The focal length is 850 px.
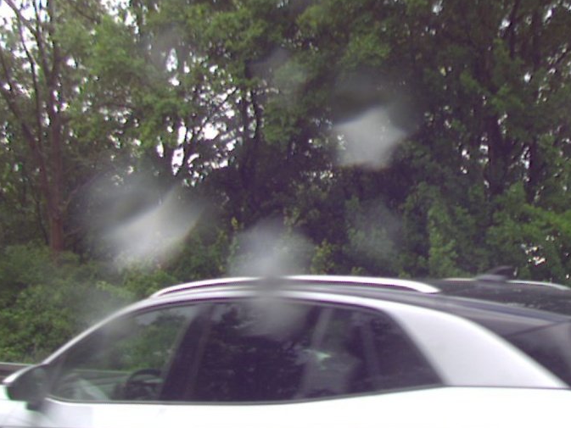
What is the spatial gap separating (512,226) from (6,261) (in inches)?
591

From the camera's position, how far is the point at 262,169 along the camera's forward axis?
15140 millimetres

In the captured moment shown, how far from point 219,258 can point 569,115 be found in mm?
6029

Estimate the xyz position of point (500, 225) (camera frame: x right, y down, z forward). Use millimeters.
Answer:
(3155, 166, 12255)

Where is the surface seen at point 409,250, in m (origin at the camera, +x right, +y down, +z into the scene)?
(1.90, 0.55, 12.81)

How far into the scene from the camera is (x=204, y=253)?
15373mm

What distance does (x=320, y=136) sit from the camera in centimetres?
1586

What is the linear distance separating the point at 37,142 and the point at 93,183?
15.5ft

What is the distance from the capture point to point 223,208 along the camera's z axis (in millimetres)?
15453

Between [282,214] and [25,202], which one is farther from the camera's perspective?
[25,202]

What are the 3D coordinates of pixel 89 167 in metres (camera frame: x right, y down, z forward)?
(-5.09, -1.15, 22.74)

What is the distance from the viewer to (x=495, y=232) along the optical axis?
458 inches

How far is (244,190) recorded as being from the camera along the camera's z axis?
617 inches

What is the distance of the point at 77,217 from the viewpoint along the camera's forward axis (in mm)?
24607

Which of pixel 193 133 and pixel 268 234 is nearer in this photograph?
pixel 193 133

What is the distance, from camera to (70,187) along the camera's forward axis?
966 inches

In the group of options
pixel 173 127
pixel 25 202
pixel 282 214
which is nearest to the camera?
pixel 173 127

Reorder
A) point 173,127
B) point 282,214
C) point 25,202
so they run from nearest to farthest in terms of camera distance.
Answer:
point 173,127
point 282,214
point 25,202

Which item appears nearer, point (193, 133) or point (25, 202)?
point (193, 133)

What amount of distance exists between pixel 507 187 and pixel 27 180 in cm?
1678

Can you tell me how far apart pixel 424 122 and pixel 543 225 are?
2790mm

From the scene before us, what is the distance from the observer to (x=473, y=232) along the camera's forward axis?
11599 mm

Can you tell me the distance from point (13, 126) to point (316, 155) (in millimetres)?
11507
